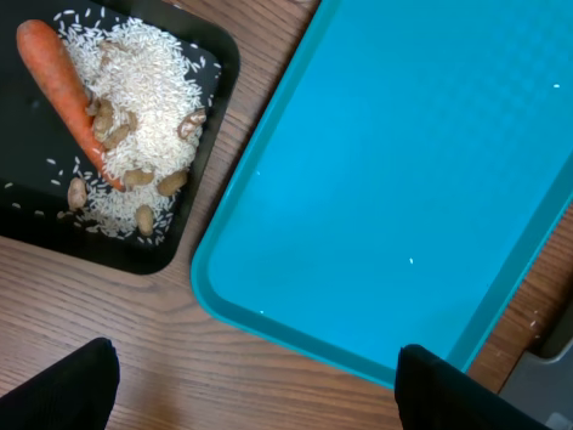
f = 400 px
Estimate the distance from the fingertips to the tray at 449,105. Round it.
about 33 centimeters

